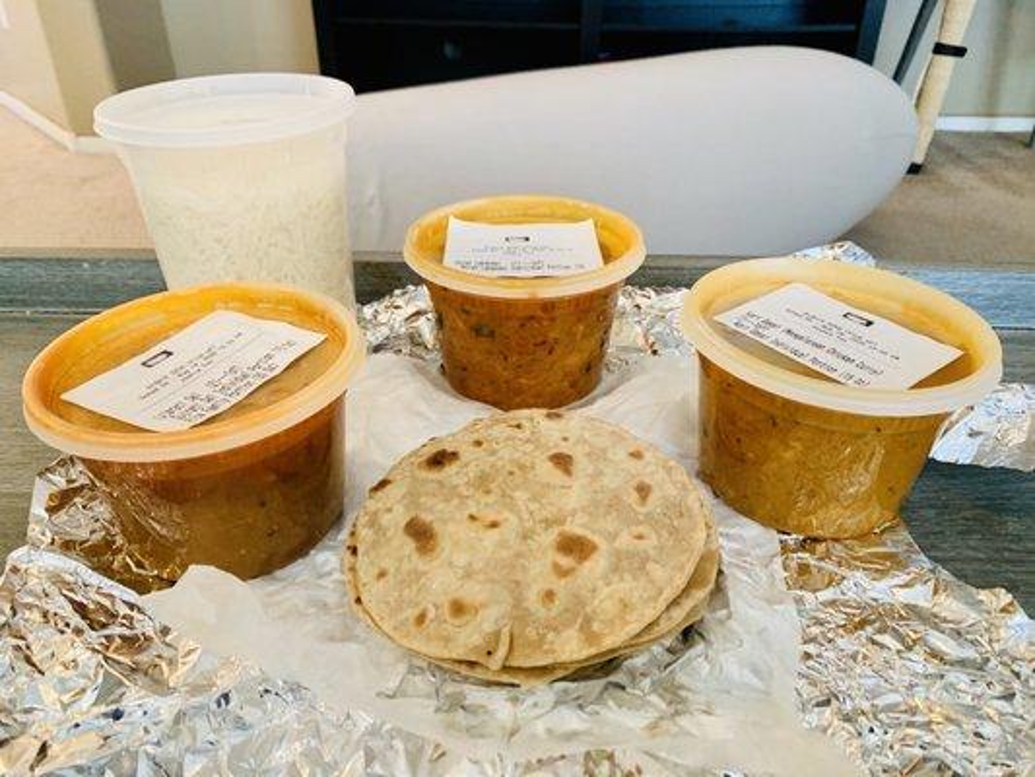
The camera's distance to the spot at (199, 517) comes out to 42.4 centimetres.
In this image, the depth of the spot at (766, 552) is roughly 45.7 centimetres.
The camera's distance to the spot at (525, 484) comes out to 43.1 centimetres.
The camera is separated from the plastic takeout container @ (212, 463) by 41.0 centimetres.
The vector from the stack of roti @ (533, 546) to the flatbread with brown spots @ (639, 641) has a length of 4.9 centimetres.
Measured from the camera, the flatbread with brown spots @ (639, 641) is 38.8 centimetres away.
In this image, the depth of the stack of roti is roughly 40.8 centimetres.
